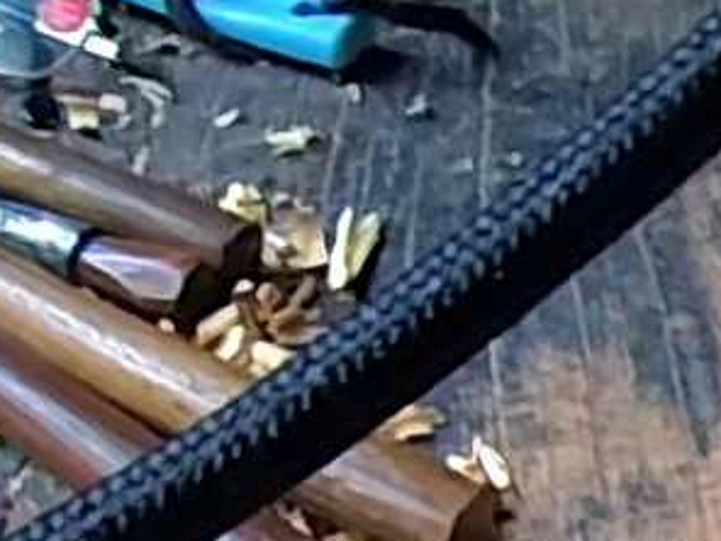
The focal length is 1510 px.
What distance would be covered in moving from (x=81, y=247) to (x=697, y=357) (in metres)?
0.13

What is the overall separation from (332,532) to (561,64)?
17.6 centimetres

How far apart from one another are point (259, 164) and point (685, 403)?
0.12m

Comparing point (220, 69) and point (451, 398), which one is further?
point (220, 69)

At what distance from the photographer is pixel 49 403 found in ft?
0.91

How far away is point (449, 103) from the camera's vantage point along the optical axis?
1.261 feet

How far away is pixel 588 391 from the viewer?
30.2 centimetres

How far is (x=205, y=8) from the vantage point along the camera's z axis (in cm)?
40.3

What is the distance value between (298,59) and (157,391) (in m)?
0.14

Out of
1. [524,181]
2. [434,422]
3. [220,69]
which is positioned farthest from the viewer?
[220,69]

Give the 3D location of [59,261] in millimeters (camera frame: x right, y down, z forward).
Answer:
(-63, -2, 318)

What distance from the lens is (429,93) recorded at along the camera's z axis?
0.39m

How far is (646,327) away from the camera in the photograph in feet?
1.04

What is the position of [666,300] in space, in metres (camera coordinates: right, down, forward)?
(0.065, 0.007, 0.324)

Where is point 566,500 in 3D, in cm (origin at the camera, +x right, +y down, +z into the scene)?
(3.8, 4.2, 27.9)

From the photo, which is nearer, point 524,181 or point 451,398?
point 451,398

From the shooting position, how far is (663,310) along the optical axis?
32.2 cm

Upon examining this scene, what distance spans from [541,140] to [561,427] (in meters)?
0.10

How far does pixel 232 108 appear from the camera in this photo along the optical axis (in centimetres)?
38.2

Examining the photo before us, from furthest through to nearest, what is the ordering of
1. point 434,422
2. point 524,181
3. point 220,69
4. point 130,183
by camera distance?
point 220,69 → point 524,181 → point 130,183 → point 434,422

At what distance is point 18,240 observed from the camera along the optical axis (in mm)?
323

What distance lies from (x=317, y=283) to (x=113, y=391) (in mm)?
58

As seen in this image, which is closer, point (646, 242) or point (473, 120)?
point (646, 242)
